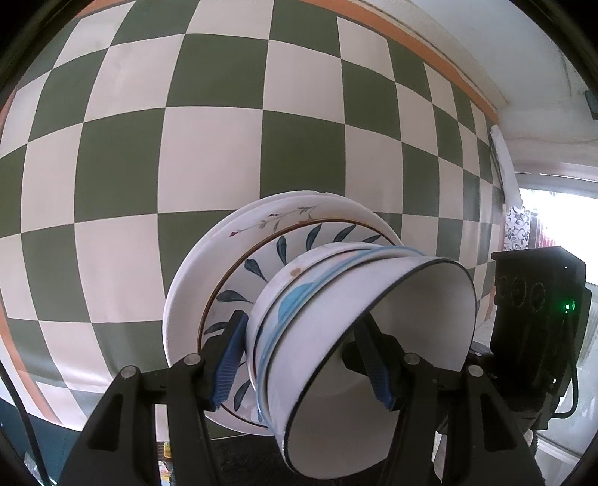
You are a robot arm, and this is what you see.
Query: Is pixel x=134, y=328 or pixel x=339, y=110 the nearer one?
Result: pixel x=134, y=328
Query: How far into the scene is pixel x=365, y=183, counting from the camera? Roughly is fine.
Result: 20 cm
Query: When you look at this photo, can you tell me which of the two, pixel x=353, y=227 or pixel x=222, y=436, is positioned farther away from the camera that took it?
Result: pixel x=222, y=436
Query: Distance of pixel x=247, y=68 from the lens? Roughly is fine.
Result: 14 cm
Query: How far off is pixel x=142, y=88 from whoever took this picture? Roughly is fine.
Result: 11 cm
